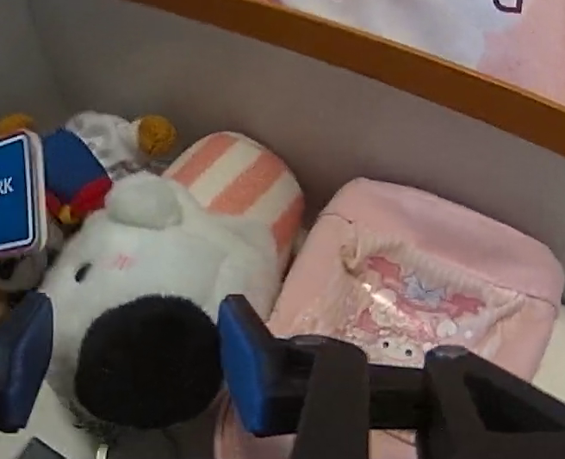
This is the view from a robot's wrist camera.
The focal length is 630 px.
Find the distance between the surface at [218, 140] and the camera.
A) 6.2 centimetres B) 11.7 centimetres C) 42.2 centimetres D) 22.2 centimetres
D
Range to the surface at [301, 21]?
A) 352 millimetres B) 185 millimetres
B
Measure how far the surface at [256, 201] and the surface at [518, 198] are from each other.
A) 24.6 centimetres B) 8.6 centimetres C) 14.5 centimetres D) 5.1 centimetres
B
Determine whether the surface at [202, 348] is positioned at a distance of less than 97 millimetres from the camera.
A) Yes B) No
B
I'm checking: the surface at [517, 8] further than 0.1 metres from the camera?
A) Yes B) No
A
